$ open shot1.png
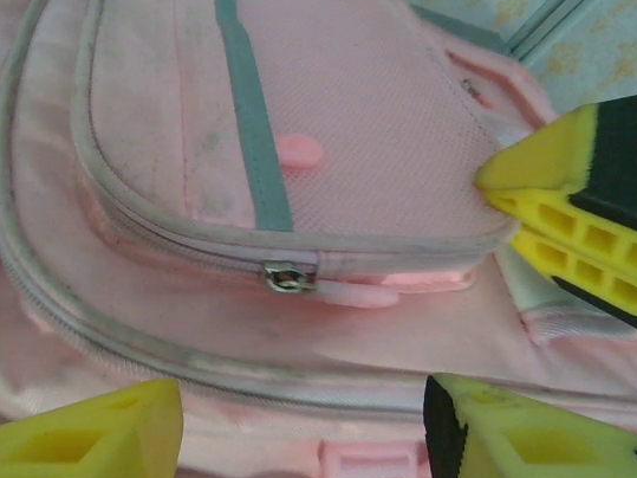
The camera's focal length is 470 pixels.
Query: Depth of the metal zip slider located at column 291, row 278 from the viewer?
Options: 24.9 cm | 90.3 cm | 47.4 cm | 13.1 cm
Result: 13.1 cm
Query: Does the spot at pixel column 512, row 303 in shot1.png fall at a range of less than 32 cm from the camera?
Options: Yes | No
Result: Yes
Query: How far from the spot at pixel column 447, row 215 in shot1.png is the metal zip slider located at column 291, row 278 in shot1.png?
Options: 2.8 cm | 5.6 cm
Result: 5.6 cm
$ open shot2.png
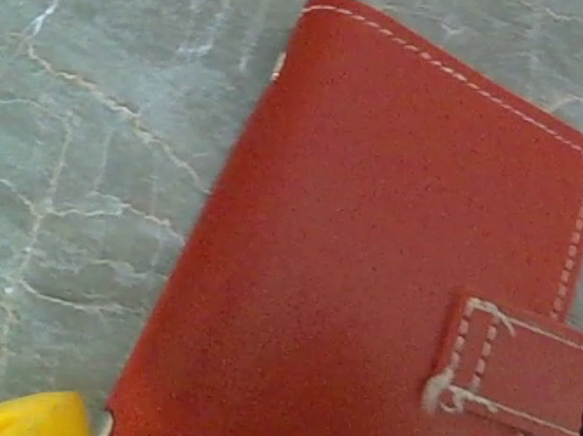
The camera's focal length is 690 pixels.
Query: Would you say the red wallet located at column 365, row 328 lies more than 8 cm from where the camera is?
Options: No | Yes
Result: Yes
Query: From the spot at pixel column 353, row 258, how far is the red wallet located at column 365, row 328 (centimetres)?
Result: 1.3 cm
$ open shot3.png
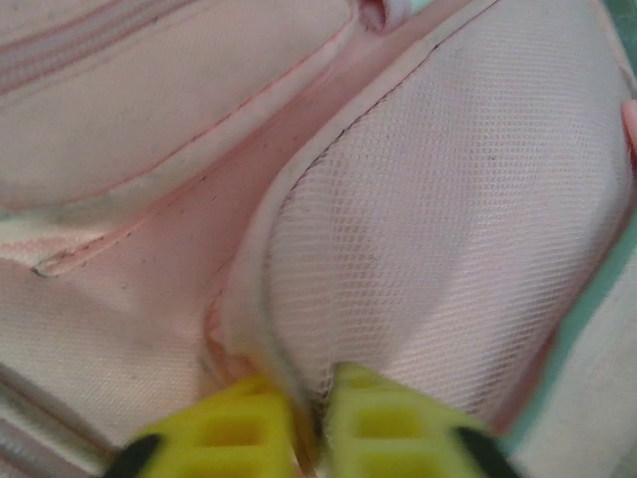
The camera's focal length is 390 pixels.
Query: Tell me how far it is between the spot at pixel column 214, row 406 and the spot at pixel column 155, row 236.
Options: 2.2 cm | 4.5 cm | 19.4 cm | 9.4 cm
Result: 4.5 cm
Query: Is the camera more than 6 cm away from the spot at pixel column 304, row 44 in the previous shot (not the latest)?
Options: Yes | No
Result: Yes
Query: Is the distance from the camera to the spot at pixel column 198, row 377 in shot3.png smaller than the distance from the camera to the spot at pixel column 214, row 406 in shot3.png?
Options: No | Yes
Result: No
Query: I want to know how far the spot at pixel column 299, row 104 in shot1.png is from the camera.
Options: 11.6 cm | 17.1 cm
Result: 17.1 cm
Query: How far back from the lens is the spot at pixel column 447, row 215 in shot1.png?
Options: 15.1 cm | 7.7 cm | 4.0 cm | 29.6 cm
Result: 15.1 cm
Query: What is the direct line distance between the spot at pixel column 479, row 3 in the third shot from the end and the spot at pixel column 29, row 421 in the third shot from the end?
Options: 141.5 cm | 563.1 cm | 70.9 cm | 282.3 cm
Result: 70.9 cm
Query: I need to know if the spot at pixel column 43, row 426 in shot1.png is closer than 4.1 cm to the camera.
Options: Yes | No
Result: No
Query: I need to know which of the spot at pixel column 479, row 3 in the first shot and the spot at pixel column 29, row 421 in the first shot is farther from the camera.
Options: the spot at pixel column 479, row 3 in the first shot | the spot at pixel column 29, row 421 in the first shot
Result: the spot at pixel column 479, row 3 in the first shot
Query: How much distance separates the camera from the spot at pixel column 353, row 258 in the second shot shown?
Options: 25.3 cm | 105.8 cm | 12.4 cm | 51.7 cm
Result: 12.4 cm
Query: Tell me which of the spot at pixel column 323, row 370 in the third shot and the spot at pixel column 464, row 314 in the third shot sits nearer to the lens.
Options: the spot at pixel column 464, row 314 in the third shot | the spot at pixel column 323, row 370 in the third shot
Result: the spot at pixel column 323, row 370 in the third shot
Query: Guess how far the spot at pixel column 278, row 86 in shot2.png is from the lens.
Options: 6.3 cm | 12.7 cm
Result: 12.7 cm
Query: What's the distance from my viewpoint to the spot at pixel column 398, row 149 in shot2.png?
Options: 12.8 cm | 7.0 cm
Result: 12.8 cm
